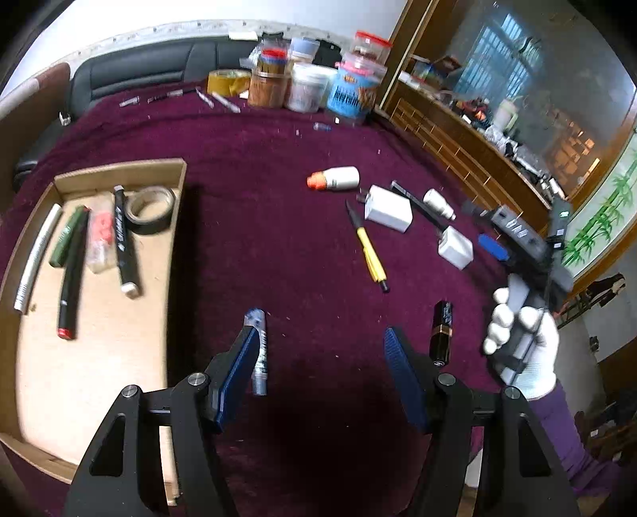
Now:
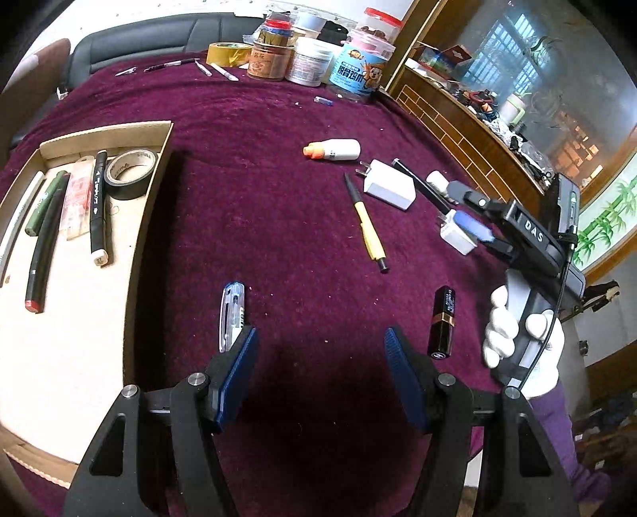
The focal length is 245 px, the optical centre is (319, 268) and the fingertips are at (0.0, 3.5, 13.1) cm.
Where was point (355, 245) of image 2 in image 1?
[358, 268]
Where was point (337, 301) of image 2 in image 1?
[344, 321]
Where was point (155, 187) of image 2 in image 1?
[175, 224]
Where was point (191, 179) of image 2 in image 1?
[207, 214]
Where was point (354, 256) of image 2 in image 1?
[358, 279]
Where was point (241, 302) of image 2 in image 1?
[262, 326]
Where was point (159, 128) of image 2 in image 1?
[173, 166]
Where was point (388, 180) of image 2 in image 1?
[387, 205]
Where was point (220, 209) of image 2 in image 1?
[236, 242]
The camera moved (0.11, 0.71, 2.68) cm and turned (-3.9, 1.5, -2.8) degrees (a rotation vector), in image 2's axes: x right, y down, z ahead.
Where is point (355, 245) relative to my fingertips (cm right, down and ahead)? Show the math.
Match in image 1: (358, 268)
Lens distortion: small
Corrected for the turn = (358, 268) rotated by (3.9, -1.5, 2.8) degrees = (352, 253)
Shift in y = 253 - 245 = 8 px, too small to triangulate
Estimated depth ≈ 22.5 cm
Right of the camera = (x - centre x) × depth / focal length = (355 - 319) × 22.5 / 245 = 3.3 cm
Down from the camera = (y - centre y) × depth / focal length = (245 - 268) × 22.5 / 245 = -2.1 cm
Offset = (right, down, depth) - fingertips = (3.3, -2.1, 22.5) - (0.0, 3.5, 13.1) = (3.3, -5.6, 9.4) cm
If I closed now, would that point be between the fingertips? no
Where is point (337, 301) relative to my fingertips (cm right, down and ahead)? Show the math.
Match in image 1: (344, 321)
Lens distortion: small
Corrected for the turn = (344, 321) rotated by (3.9, -1.5, 2.8) degrees = (335, 305)
Shift in y = 305 - 301 = 4 px, too small to triangulate
Estimated depth ≈ 18.9 cm
Right of the camera = (x - centre x) × depth / focal length = (337 - 319) × 18.9 / 245 = 1.4 cm
Down from the camera = (y - centre y) × depth / focal length = (301 - 268) × 18.9 / 245 = 2.5 cm
Offset = (right, down, depth) - fingertips = (1.4, 2.5, 18.9) - (0.0, 3.5, 13.1) = (1.4, -1.0, 5.8) cm
If I closed now, would that point be between the fingertips? no
